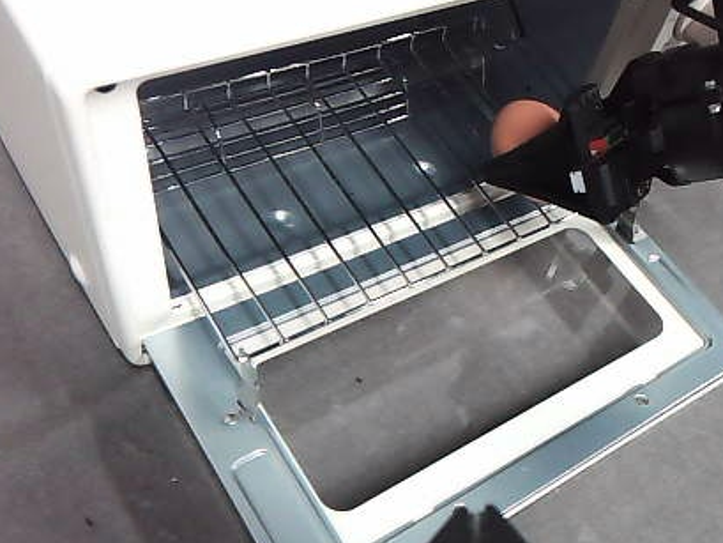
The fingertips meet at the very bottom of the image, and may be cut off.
Are my finger tips less than 70 cm off from the rack @ (x=324, y=175)?
Yes.
